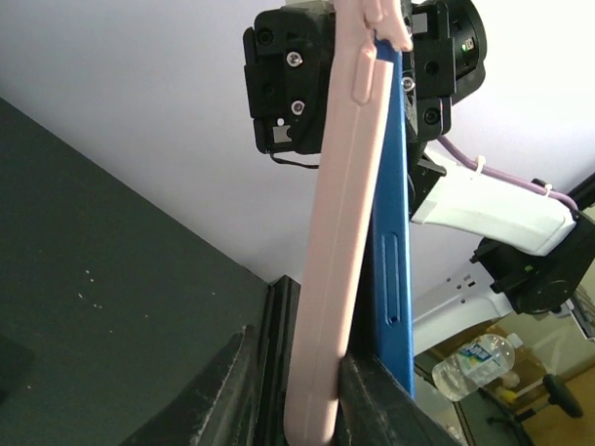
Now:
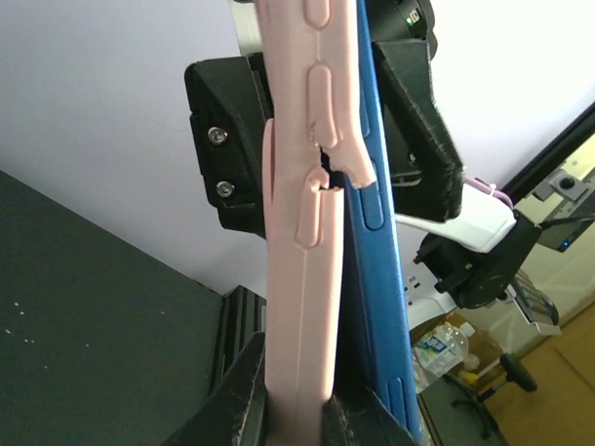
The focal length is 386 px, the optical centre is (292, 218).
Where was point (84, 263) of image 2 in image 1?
[145, 241]
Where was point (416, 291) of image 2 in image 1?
[470, 289]
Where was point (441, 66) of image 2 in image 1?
[508, 66]
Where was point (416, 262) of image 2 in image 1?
[472, 261]
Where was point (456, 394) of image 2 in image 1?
[492, 411]
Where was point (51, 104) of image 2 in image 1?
[123, 90]
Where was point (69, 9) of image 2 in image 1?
[147, 1]
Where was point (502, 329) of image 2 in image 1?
[548, 348]
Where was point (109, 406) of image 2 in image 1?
[164, 374]
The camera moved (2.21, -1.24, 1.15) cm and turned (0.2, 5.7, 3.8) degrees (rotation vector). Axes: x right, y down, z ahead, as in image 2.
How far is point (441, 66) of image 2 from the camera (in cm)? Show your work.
In image 1: (508, 66)
Lens distortion: small
Corrected for the turn = (508, 66) rotated by (-0.2, -5.7, -3.8) degrees = (450, 63)
Disparity in x = 450 - 441 = 9 px, too small to triangulate
Depth by eye: about 63.8 cm
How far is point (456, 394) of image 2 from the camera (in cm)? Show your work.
In image 1: (492, 411)
Lens distortion: small
Corrected for the turn = (492, 411) rotated by (-0.2, -5.7, -3.8) degrees = (457, 392)
Disparity in y = 392 - 394 = -2 px, too small to triangulate
Depth by eye: about 304.7 cm
